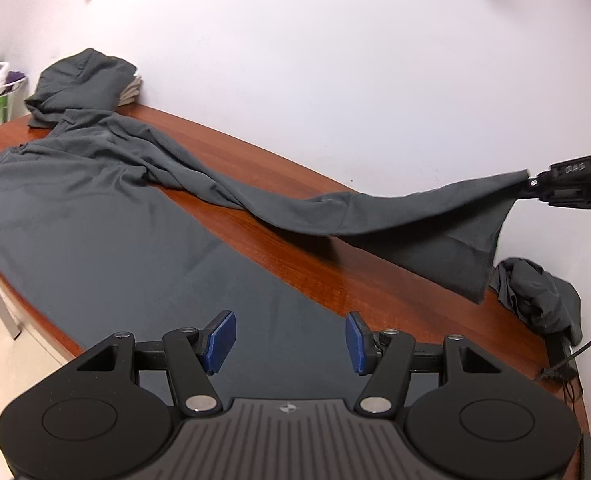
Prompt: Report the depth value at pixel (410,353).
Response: Close to 8.5 cm.

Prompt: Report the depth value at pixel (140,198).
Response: Close to 45.7 cm.

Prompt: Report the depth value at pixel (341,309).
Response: Close to 42.9 cm.

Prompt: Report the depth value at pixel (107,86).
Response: Close to 61.7 cm.

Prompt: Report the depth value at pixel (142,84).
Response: Close to 80.1 cm.

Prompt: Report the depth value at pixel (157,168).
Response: Close to 52.7 cm.

